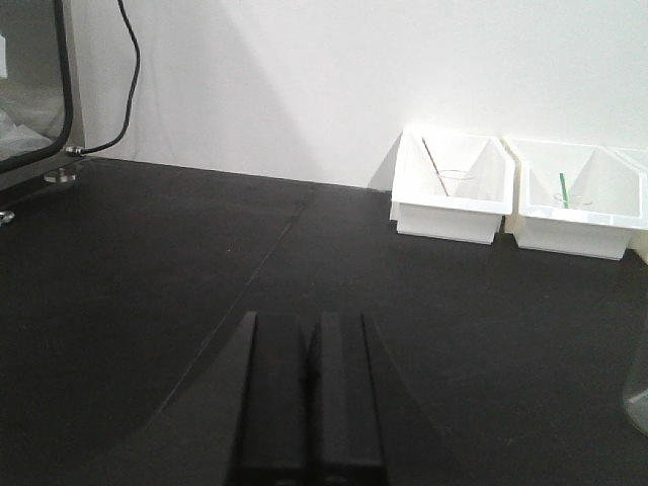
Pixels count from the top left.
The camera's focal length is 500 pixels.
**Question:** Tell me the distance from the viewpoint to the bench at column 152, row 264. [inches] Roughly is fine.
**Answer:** about 22in

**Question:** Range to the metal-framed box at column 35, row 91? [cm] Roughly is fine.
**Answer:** about 75cm

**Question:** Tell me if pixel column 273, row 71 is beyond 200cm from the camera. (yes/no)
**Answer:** no

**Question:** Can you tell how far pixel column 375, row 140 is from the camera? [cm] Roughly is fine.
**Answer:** about 87cm

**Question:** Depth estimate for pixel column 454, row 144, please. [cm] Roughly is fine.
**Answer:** about 83cm

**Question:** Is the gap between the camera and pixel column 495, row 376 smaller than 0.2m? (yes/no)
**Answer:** no

